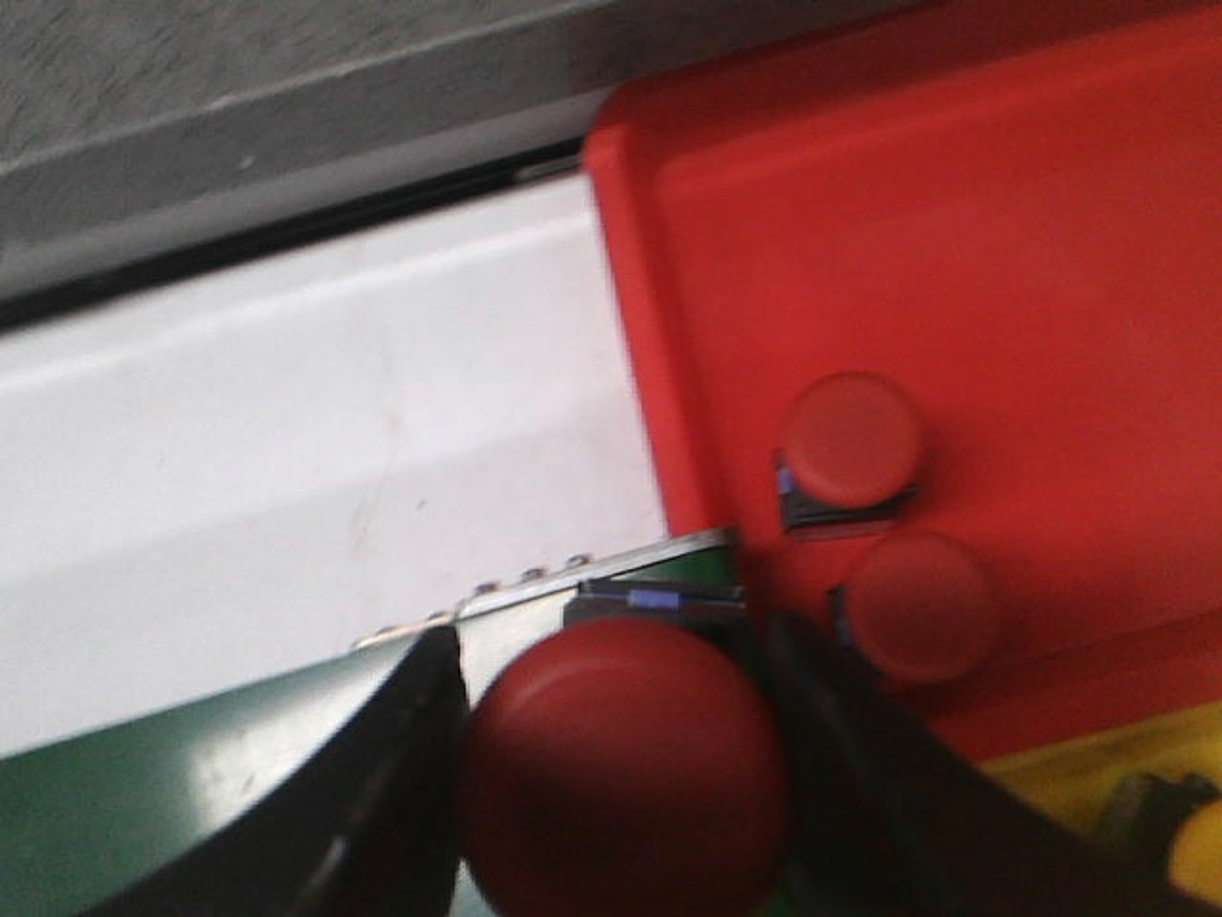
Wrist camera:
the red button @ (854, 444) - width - 1.4 in
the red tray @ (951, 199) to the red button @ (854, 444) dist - 5.5 in
